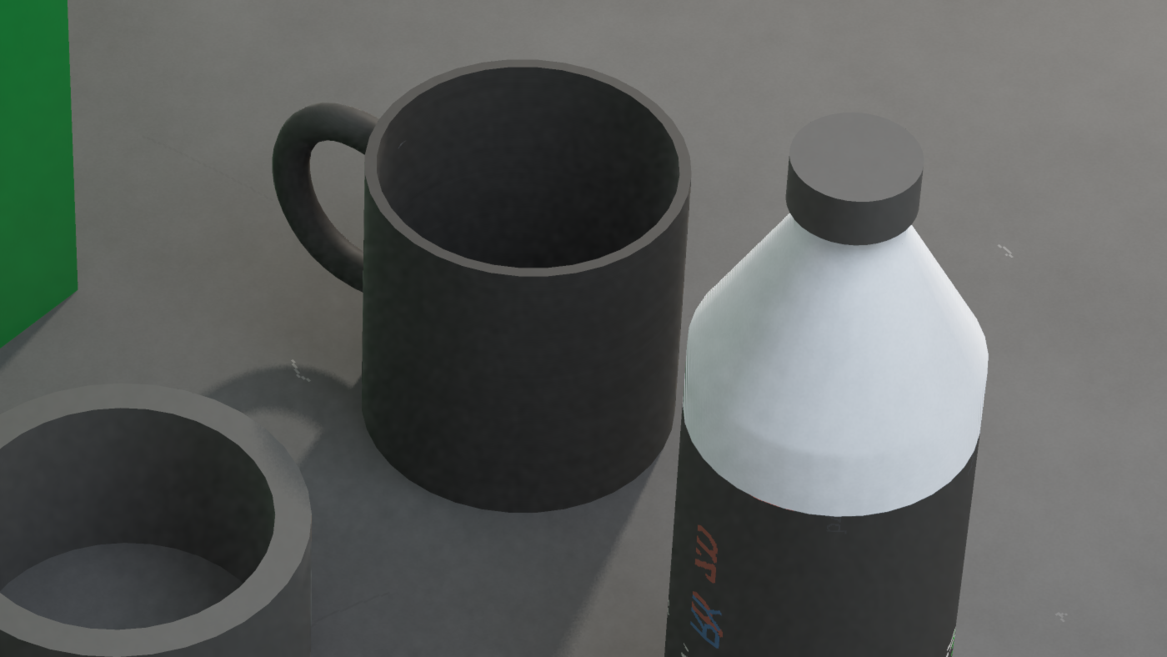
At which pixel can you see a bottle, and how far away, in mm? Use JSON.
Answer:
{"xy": [828, 423], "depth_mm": 1193}

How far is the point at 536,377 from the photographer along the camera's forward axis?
1.33 meters

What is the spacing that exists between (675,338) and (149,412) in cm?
14.0

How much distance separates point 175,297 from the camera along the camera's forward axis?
1.42 m

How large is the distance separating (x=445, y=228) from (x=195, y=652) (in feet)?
0.58

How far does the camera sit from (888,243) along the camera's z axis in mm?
1183

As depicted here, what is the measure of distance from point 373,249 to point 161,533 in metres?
0.09

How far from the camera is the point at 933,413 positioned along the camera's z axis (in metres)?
1.20

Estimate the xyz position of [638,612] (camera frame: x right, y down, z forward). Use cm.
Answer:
(1.4, 7.2, 134.4)

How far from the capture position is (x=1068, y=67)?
1.51 m

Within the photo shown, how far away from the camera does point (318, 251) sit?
1.40 meters

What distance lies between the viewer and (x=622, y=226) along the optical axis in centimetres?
139.4

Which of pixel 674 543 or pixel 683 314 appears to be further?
pixel 683 314

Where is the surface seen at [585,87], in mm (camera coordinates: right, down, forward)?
(1, -62, 1371)

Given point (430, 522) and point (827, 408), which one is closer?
point (827, 408)

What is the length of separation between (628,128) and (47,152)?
0.496 feet

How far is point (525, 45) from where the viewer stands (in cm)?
150.4

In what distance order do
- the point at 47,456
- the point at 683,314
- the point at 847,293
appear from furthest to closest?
the point at 683,314 > the point at 47,456 > the point at 847,293
